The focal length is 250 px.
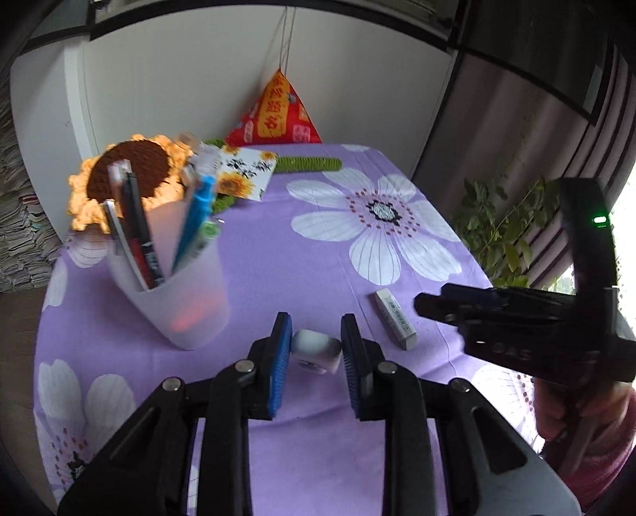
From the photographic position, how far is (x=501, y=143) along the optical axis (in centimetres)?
52.9

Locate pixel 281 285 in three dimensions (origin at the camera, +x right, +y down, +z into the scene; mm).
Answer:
(-37, 26, 232)

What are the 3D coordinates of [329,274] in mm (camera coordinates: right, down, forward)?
(11, 15, 251)

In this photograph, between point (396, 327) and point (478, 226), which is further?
point (478, 226)

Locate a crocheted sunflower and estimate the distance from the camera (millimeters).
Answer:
(150, 161), 237 millimeters

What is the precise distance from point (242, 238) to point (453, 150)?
0.814 m

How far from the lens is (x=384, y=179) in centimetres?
39.8

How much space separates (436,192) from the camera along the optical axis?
33.25 inches

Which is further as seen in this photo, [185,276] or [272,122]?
[272,122]

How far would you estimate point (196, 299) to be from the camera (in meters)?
0.140

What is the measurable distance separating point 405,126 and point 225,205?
27.47 inches

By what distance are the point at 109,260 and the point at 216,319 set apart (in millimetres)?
94

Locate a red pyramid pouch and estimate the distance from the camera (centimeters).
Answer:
(278,115), 43.4 centimeters

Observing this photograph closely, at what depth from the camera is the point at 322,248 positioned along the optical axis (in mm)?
272

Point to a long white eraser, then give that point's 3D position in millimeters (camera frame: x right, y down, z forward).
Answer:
(396, 320), at (71, 56, 214)

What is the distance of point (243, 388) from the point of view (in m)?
0.071

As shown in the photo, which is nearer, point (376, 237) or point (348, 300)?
point (348, 300)

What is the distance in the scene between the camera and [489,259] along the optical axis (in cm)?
53.4

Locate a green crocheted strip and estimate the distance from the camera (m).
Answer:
(310, 163), 0.361 m

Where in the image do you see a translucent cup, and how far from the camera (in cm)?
(179, 294), 12.2 cm

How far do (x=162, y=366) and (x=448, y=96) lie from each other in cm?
101.9

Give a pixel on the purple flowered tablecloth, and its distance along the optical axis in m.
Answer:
[310, 254], 0.264 m

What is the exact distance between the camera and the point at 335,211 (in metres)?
0.317
